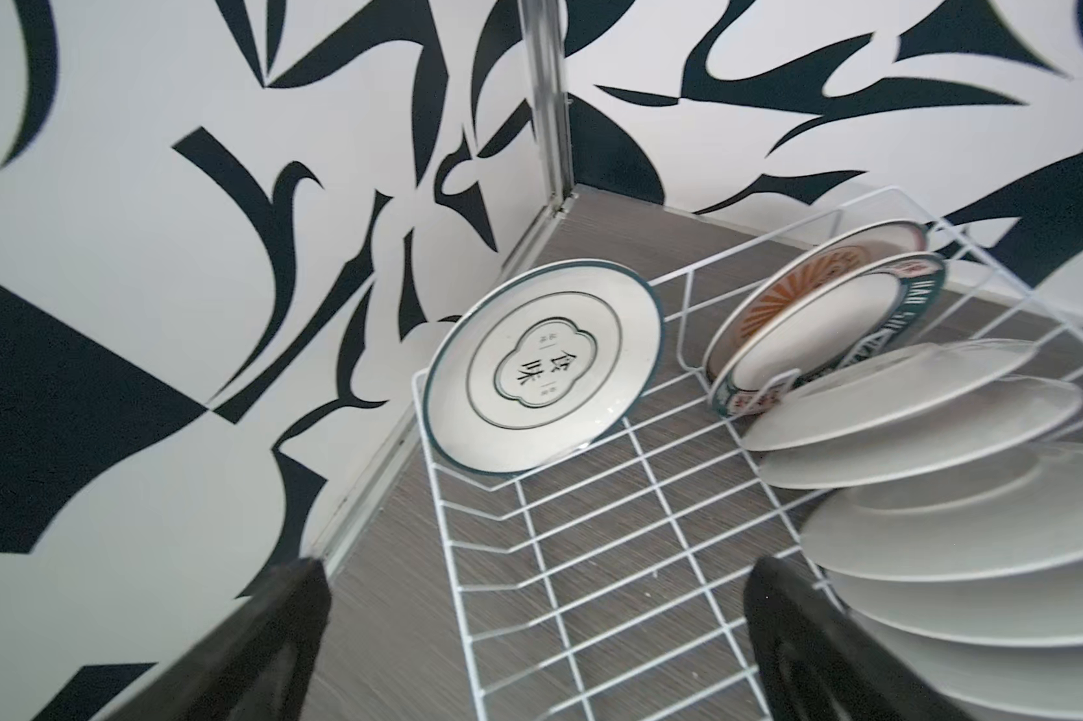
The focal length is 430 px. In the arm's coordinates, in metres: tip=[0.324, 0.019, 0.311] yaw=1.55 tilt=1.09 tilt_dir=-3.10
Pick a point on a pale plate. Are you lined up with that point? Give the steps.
Pale plate: pixel (1014, 407)
Spot straight below the gripper: (573, 645)
Offset right in the picture ≈ 0.243 m
Offset up in the picture ≈ 0.089 m
Picture right, in the arm's axes = (cos(yaw), sin(yaw)) = (cos(1.55), sin(1.55)) = (0.021, 1.000)
Picture up, in the arm's axes = (-sin(yaw), cos(yaw)) = (-1.000, 0.021)
Move = offset right * picture right + offset up * picture up = 0.243 * (0.021, 1.000) + 0.089 * (-1.000, 0.021) = (-0.084, 0.245) m
New position = tip + move = (0.324, 0.019) + (-0.084, 0.245) = (0.240, 0.264) m
Length of the move = sqrt((-0.084)^2 + 0.245^2) = 0.259 m
Lined up (within 0.02 m)? 0.259 >= 0.02, so no
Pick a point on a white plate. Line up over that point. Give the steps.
White plate: pixel (542, 364)
Spot straight below the gripper: (573, 645)
Offset right in the picture ≈ -0.008 m
Offset up in the picture ≈ 0.166 m
Picture right, in the arm's axes = (cos(yaw), sin(yaw)) = (cos(1.55), sin(1.55)) = (0.021, 1.000)
Picture up, in the arm's axes = (-sin(yaw), cos(yaw)) = (-1.000, 0.021)
Move = offset right * picture right + offset up * picture up = -0.008 * (0.021, 1.000) + 0.166 * (-1.000, 0.021) = (-0.166, -0.005) m
New position = tip + move = (0.324, 0.019) + (-0.166, -0.005) = (0.158, 0.014) m
Length of the move = sqrt((-0.166)^2 + (-0.005)^2) = 0.166 m
Lined up already (within 0.02 m)? 0.166 >= 0.02, so no
